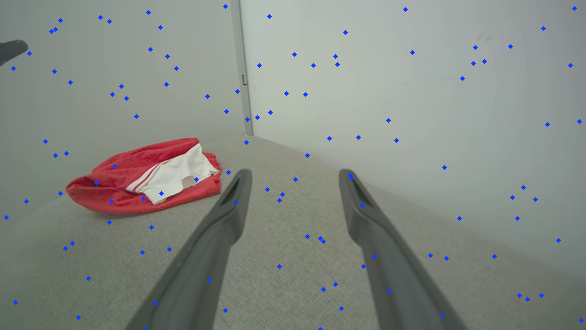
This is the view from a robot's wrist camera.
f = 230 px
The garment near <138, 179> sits 14.2 inches from the camera.
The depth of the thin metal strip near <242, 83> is 31.8 inches.
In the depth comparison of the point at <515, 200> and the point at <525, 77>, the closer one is the point at <525, 77>.
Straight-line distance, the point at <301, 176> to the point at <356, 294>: 9.2 inches.
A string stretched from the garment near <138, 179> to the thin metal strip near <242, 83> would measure 21.7 inches.
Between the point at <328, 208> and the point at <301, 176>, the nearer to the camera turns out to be the point at <328, 208>.
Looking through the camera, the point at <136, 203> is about 13.1 inches away.
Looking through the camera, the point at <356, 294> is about 8.8 inches away.
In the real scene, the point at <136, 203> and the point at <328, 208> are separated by 11.4 inches, point to point.
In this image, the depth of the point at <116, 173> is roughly 13.9 inches.
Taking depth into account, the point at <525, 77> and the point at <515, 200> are 8.2 inches apart.
